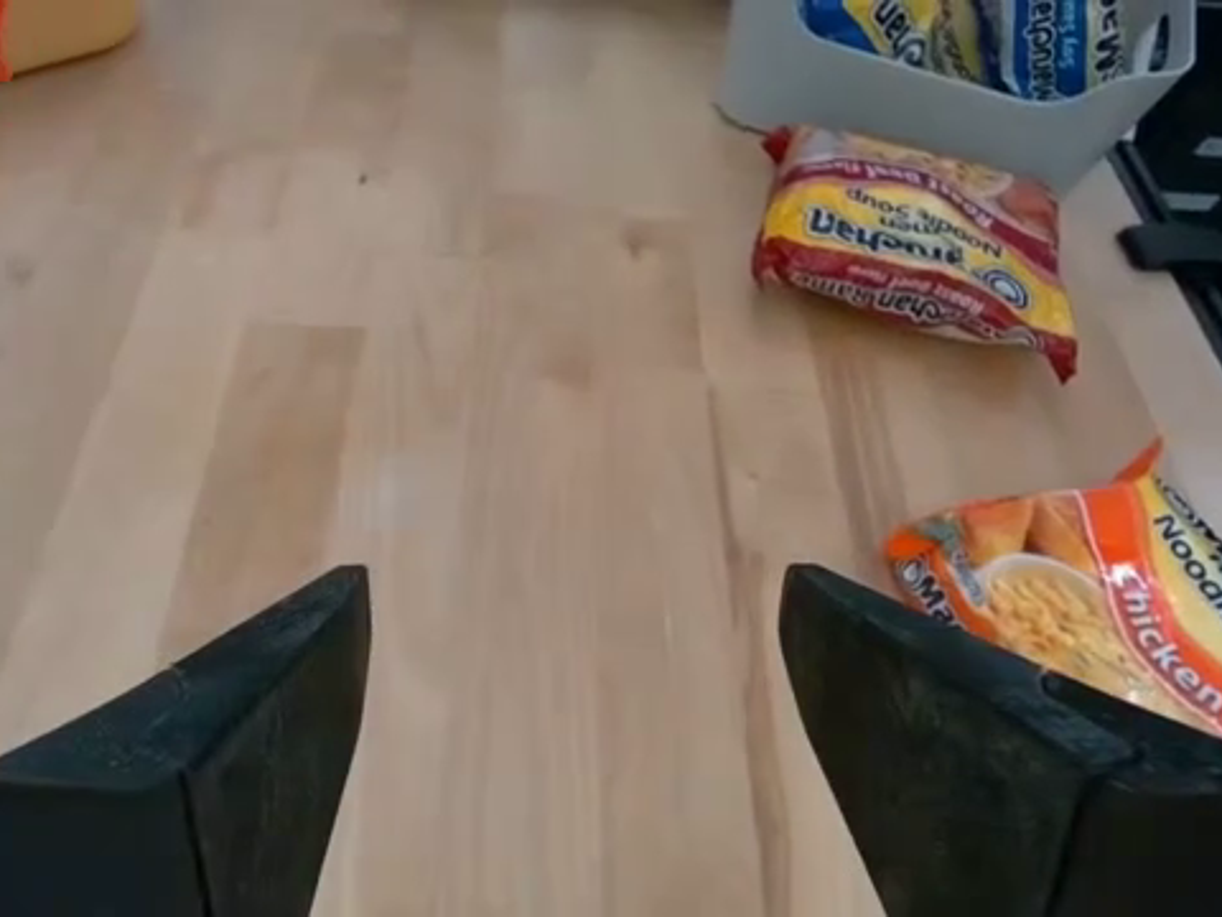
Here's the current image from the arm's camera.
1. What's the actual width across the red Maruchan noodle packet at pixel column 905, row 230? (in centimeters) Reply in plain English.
That'd be about 12.4 cm.
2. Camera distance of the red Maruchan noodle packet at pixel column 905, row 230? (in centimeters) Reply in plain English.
Depth: 33.6 cm.
